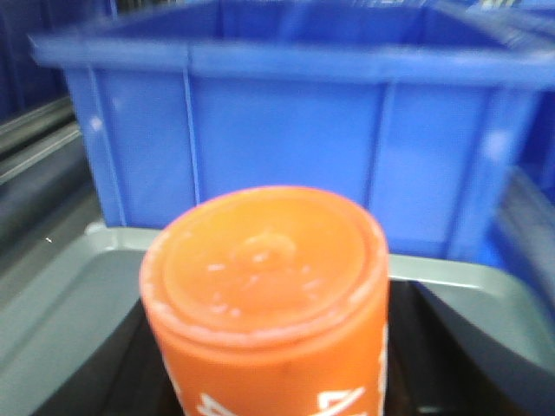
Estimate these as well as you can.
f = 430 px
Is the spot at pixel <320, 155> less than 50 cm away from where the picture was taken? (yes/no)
yes
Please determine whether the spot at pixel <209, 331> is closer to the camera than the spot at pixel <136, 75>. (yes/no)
yes
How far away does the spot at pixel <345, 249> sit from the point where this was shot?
8.0 cm
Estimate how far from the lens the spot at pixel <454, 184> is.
30.7 cm
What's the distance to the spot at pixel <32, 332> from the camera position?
28.5 cm
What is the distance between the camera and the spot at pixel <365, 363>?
6.9 cm
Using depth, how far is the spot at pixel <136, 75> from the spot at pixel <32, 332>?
18.5 cm
